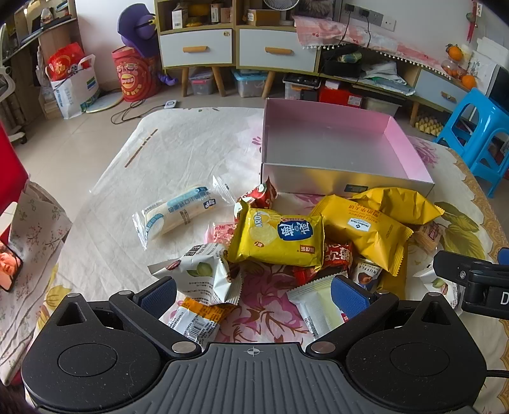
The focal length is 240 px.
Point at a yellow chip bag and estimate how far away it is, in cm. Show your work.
Pixel: (267, 236)
Edges: (235, 230), (323, 248)
Apparent span = √((323 − 235)² + (248 − 230)²) = 90 px
True span ≈ 8.4 cm
Depth = focal length × true span / apparent span = 240 × 8.4 / 90 = 22.4 cm
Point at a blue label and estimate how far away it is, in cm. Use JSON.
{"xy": [290, 230], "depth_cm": 21.8}
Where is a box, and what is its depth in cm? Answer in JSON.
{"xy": [257, 16], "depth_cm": 75.9}
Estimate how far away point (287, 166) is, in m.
0.273
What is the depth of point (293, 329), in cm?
20.6
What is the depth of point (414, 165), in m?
0.315
